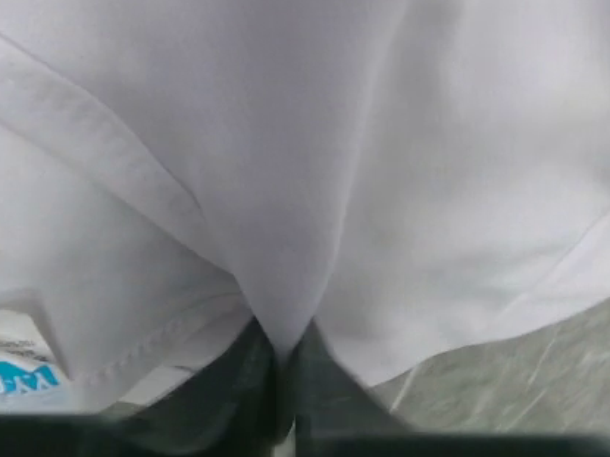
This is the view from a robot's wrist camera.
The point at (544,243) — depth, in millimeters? around 199 millimeters
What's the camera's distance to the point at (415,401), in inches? around 9.2 inches
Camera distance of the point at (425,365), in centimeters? around 22.6 centimeters
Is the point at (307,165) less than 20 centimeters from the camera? yes
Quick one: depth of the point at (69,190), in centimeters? around 13.8 centimeters
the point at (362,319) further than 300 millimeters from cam no
